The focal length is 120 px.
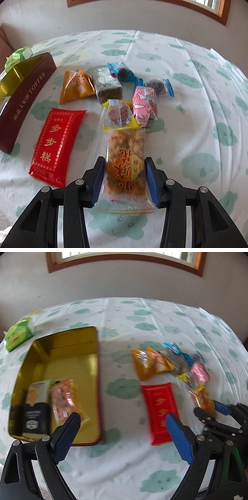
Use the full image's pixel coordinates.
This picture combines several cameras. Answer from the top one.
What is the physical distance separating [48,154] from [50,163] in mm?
12

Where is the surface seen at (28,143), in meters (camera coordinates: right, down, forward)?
(-0.150, 0.028, 0.137)

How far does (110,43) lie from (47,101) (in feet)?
0.88

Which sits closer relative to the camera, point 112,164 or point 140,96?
point 112,164

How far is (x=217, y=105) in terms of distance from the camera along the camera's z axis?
0.17m

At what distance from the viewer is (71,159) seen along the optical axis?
0.13 meters

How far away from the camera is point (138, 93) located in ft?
0.46

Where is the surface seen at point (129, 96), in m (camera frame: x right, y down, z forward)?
(0.009, -0.042, 0.178)

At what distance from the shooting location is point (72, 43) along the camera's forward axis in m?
0.33

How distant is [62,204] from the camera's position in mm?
60

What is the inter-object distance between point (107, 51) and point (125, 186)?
31.0cm

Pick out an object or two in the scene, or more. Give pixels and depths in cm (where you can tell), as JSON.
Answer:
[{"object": "red packet", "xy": [58, 143], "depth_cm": 12.5}, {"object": "cloud-print tablecloth", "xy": [209, 118], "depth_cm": 15.9}, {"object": "pink packet", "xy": [145, 104], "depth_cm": 13.0}, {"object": "yellow-edged sweet", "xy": [120, 114], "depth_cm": 13.4}, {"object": "clear snack packet", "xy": [126, 171]}]

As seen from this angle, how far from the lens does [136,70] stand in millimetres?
217

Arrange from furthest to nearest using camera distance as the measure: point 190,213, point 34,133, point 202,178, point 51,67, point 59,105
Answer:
1. point 51,67
2. point 59,105
3. point 34,133
4. point 202,178
5. point 190,213

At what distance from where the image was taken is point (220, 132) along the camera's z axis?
0.14 metres

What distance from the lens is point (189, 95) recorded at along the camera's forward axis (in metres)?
0.18
